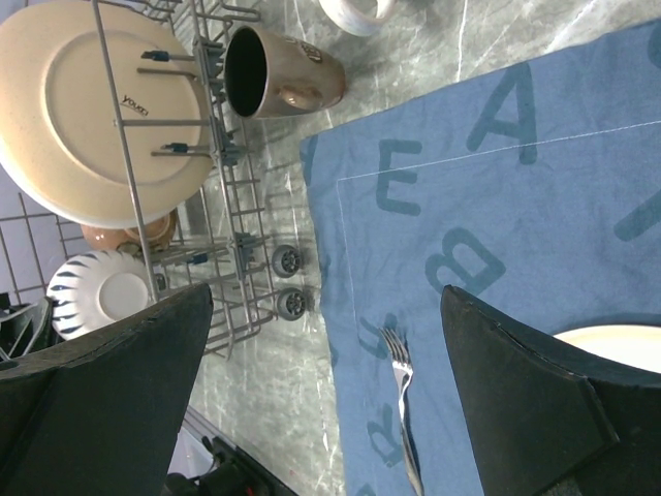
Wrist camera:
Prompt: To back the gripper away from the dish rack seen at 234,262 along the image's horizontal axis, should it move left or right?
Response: right

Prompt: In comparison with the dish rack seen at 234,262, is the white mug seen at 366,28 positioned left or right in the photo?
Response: right

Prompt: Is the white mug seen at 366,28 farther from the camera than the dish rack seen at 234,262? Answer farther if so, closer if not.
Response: closer

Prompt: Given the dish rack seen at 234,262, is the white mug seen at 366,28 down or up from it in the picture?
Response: up

